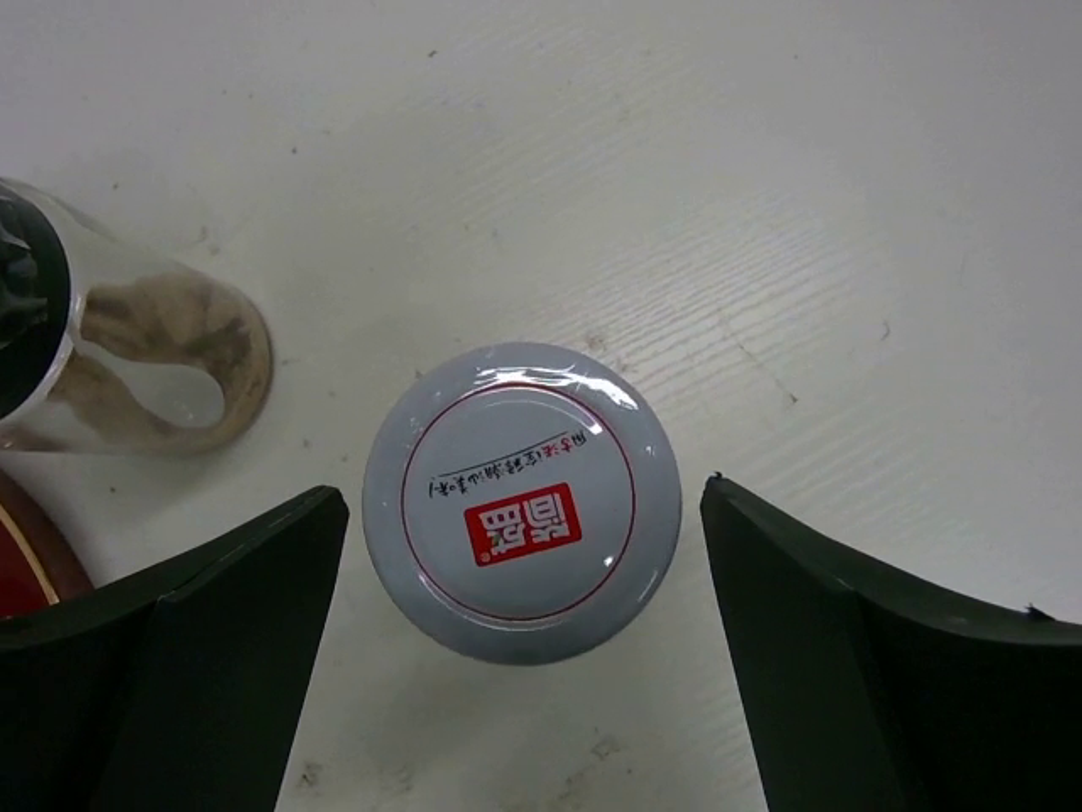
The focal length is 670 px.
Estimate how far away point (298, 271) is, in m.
0.234
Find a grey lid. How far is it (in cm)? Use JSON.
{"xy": [523, 550], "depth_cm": 12.4}
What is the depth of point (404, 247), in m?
0.232
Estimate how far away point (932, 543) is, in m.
0.207
